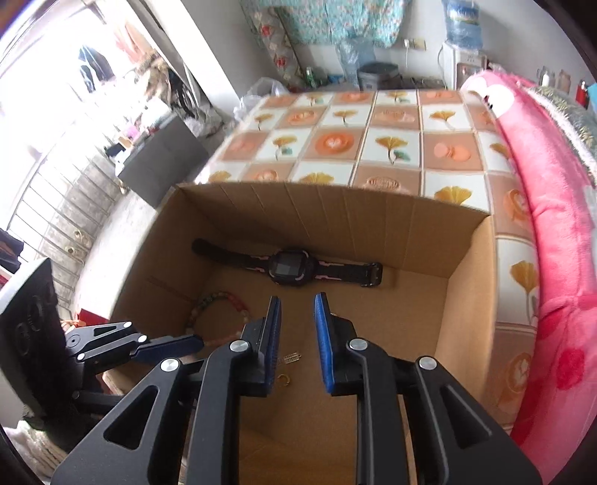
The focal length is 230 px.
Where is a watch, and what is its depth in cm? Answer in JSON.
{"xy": [289, 266], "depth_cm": 24.7}
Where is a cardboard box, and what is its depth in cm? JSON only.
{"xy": [432, 303], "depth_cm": 19.1}
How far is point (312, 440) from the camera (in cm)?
16.3
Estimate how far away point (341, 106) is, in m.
0.41
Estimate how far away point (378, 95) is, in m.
0.40
